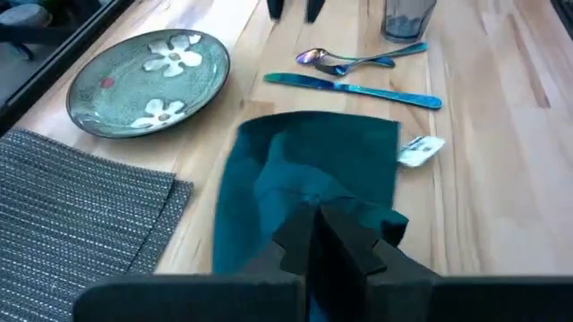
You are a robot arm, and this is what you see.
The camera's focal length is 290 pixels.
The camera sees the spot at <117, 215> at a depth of 30 cm.
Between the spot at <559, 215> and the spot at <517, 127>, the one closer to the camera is the spot at <559, 215>.
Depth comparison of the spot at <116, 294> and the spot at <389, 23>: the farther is the spot at <389, 23>.
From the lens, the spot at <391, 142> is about 32 cm away.
